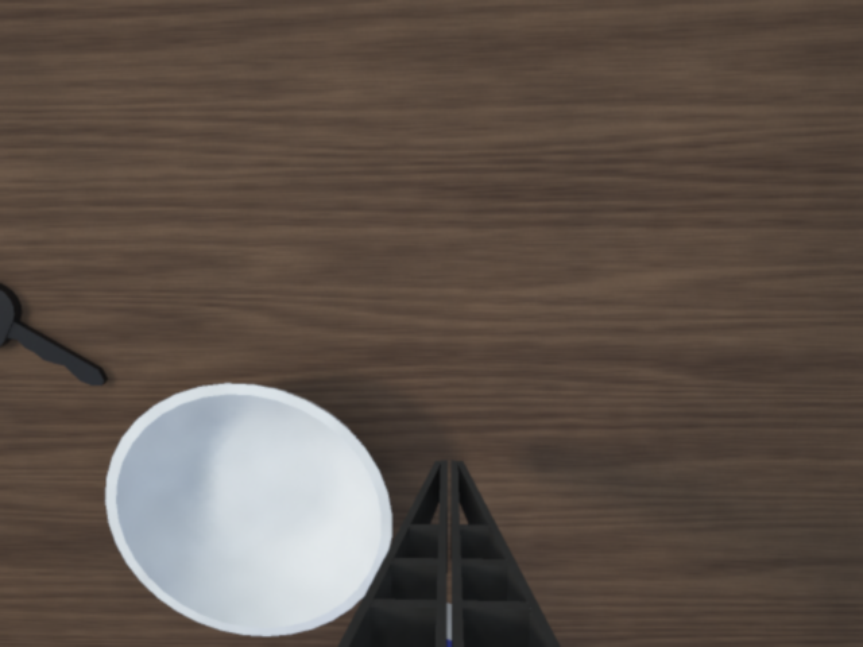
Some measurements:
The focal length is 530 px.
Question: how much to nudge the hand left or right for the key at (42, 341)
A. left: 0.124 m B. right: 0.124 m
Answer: A.

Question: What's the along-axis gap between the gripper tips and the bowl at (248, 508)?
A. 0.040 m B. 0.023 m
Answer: B.

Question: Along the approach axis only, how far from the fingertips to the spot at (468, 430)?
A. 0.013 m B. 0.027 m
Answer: B.

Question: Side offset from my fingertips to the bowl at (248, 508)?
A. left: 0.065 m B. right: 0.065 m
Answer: A.

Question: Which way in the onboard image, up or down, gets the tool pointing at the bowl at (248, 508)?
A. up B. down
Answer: B.

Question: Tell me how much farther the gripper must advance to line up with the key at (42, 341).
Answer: 0.025 m

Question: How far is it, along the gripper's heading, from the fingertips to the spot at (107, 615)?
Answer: 0.026 m

